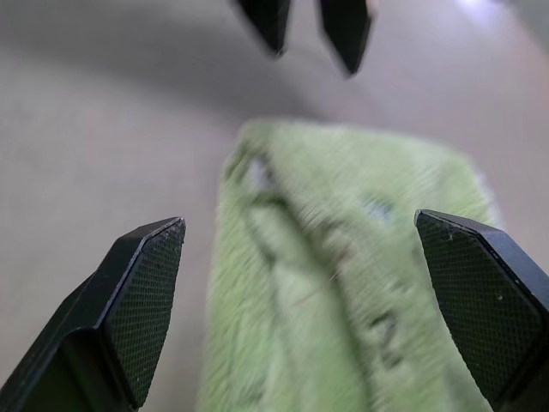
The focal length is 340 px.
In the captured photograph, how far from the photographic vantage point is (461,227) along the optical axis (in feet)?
0.27

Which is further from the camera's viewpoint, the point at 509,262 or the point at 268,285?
the point at 268,285

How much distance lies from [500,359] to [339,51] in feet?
0.47

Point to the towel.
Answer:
(343, 291)

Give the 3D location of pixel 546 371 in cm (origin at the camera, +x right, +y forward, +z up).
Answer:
(4.8, 5.7, -2.9)

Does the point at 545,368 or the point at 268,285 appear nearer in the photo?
the point at 545,368

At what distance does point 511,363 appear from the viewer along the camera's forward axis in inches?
2.49

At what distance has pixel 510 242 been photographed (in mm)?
73

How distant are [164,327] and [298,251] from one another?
5.6 centimetres

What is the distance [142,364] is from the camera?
0.07 metres

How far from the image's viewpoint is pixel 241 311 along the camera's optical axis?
0.11 meters

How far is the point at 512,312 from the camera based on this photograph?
62mm

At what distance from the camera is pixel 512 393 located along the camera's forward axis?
6.3 centimetres

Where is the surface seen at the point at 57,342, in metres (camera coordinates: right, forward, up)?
(-0.035, 0.054, -0.022)

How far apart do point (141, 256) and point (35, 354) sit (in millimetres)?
25

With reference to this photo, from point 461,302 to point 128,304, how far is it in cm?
7.4

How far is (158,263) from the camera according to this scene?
0.08m
